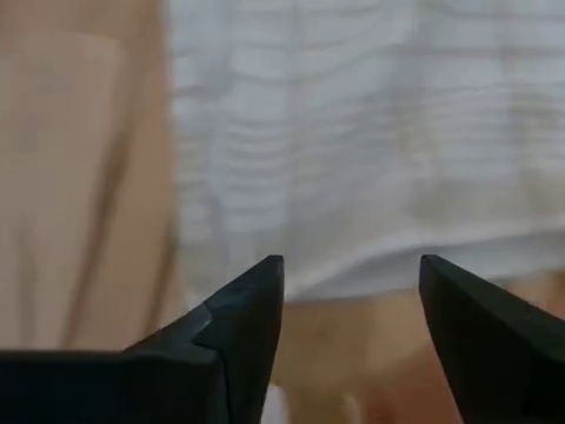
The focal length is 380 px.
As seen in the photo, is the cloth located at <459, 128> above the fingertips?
Yes.
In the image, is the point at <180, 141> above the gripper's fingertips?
Yes.
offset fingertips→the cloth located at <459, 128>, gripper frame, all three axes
6.0 centimetres right, 2.8 centimetres up and 9.9 centimetres forward in the gripper frame.
